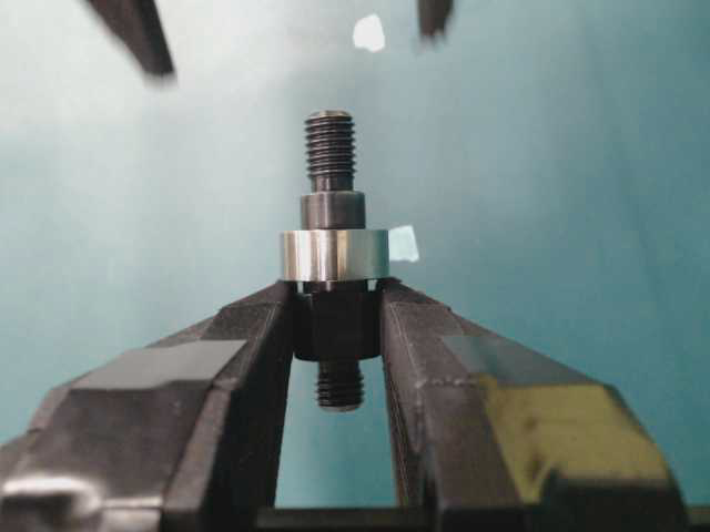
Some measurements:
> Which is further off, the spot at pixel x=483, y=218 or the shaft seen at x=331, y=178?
the spot at pixel x=483, y=218
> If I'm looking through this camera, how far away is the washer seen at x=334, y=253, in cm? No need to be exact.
about 14 cm
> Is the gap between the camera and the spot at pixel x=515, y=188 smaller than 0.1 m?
no
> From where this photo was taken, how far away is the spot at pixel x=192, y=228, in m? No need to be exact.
about 0.24 m
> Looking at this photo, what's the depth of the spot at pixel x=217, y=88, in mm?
about 244 mm
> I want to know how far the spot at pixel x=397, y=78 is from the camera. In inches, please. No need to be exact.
about 9 in
